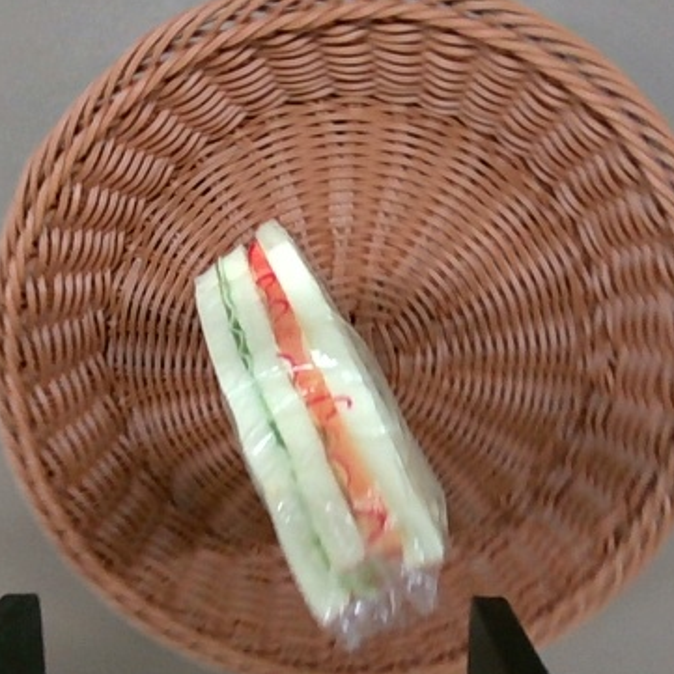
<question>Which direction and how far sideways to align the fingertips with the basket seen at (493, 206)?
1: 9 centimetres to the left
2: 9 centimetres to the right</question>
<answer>2: 9 centimetres to the right</answer>
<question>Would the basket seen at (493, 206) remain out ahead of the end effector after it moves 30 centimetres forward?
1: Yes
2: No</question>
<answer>2: No</answer>
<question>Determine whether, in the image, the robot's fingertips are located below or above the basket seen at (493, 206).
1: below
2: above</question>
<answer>1: below</answer>
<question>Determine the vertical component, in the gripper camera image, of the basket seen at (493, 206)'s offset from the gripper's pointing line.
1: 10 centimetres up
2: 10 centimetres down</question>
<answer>1: 10 centimetres up</answer>
